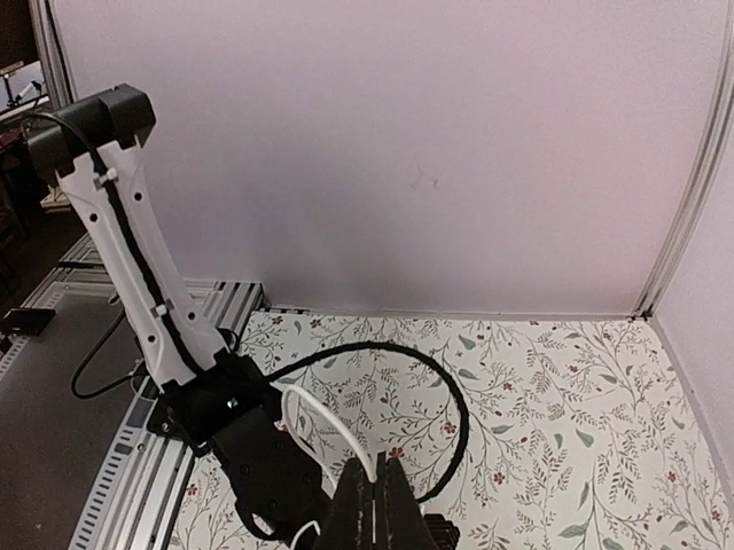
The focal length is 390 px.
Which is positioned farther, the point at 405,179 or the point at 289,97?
the point at 405,179

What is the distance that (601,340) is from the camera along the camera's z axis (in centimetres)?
55.2

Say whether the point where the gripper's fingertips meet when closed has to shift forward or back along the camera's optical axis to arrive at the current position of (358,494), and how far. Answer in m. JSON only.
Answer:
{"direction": "back", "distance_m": 0.019}

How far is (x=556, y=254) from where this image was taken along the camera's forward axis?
0.592 m

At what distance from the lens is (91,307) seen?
0.639 m

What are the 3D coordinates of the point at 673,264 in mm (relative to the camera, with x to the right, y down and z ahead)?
(537, -15, 543)

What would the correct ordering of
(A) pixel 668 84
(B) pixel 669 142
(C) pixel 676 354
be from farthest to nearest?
1. (C) pixel 676 354
2. (B) pixel 669 142
3. (A) pixel 668 84

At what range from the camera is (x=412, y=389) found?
508 mm

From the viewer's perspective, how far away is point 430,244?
60.6 centimetres

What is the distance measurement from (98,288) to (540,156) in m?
0.853

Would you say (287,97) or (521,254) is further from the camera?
(521,254)

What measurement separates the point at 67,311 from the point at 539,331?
2.909ft

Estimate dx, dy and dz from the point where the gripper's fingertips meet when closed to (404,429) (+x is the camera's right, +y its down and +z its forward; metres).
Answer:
(0.043, 0.143, 0.367)

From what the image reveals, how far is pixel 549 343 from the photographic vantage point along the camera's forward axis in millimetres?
557

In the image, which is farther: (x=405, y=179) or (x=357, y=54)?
(x=405, y=179)

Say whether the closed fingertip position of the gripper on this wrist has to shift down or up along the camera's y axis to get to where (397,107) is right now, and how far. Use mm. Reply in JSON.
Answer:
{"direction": "up", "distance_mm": 268}

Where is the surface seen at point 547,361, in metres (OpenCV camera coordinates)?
(0.266, 0.132, 0.530)

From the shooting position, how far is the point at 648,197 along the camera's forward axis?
1.660ft

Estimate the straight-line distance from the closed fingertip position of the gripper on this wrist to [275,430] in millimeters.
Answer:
149

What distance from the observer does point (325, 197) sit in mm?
573

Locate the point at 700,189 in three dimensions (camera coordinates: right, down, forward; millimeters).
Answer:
(524, -131, 454)

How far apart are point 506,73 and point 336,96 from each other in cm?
22.2

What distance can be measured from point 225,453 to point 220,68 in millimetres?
474

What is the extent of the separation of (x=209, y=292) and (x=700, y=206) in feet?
2.827

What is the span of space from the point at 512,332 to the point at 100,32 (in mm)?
790

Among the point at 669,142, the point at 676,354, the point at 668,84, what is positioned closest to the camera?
the point at 668,84

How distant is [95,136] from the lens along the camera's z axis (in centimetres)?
20.0
